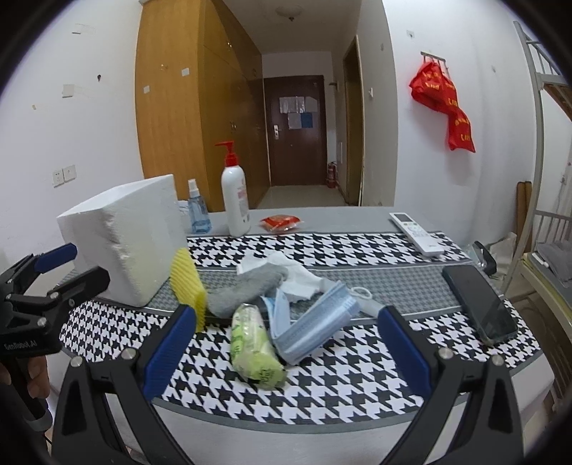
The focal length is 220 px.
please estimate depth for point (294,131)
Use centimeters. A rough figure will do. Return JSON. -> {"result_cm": 344}
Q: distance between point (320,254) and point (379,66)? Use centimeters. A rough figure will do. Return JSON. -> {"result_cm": 159}
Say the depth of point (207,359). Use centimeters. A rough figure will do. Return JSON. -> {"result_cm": 20}
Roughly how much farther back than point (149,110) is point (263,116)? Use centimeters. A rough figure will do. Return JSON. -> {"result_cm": 211}
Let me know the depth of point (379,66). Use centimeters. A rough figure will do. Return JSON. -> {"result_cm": 108}
